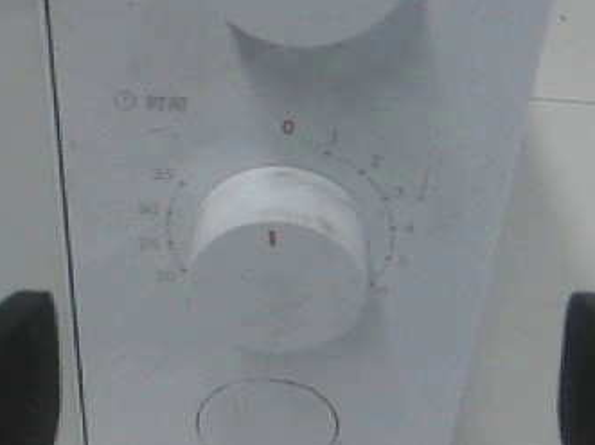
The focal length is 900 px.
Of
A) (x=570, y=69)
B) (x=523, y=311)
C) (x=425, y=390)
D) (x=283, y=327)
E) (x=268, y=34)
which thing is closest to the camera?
(x=268, y=34)

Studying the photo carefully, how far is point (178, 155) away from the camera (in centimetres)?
18.4

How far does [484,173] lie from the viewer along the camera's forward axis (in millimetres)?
184

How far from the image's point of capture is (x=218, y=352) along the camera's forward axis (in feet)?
0.719

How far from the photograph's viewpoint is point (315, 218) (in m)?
0.176

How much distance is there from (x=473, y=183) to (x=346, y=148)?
0.093ft

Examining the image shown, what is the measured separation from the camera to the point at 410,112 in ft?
0.575

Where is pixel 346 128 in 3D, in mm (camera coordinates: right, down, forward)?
(10, -19, 178)

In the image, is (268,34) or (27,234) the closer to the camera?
(268,34)

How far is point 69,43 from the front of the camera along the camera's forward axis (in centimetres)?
16.9

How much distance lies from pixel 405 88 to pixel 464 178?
2.5cm

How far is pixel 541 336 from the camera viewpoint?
1.098 ft

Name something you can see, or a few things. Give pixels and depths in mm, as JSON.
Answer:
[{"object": "round door button", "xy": [263, 429], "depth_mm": 236}]

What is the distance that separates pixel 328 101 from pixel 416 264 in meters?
0.047

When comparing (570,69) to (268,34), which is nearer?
(268,34)

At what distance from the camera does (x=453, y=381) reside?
0.225m

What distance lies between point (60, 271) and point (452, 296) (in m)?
0.088

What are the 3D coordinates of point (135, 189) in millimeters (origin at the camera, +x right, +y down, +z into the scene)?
(-34, -7, 190)
